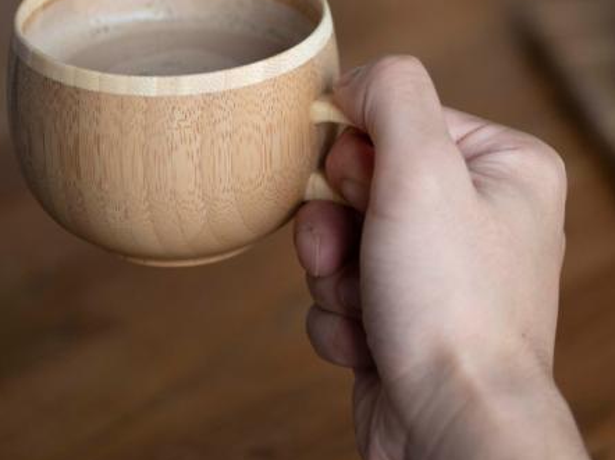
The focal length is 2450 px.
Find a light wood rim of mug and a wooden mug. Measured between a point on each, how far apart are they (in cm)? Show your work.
Light wood rim of mug: pixel (185, 79), depth ≈ 60.3 cm
Wooden mug: pixel (176, 122), depth ≈ 60.5 cm
Difference in the image plane ≈ 1.1 cm
Depth difference = 60.5 - 60.3 = 0.2 cm
Straight-line distance = √(difference in the image plane² + depth difference²) = √(1.1² + 0.2²) = 1.1 cm
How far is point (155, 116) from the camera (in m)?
0.604
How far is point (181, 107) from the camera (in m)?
0.604
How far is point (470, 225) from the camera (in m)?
0.615
